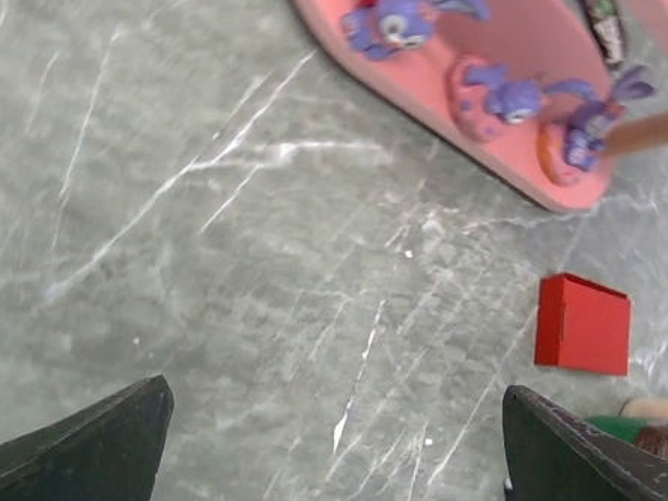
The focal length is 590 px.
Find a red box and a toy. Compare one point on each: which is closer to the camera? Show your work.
Red box: pixel (586, 315), depth ≈ 54.8 cm
Toy: pixel (397, 21), depth ≈ 33.4 cm
Depths: 33.4 < 54.8
Closer: toy
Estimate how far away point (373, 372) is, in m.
0.415
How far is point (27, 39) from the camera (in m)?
0.278
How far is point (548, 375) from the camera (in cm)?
55.3
